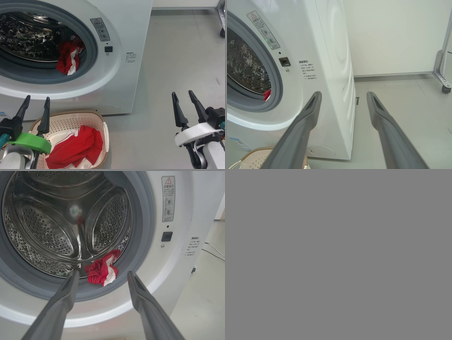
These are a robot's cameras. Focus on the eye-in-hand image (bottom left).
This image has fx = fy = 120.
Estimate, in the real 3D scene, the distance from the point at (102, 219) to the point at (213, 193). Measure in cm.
About 42 cm.
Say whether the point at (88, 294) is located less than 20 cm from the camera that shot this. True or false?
False.
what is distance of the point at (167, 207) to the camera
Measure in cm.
About 24 cm.
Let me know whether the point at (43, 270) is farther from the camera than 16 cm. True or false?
True.
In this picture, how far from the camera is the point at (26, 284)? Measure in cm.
About 24 cm.
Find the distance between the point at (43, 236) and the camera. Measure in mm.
About 549 mm.
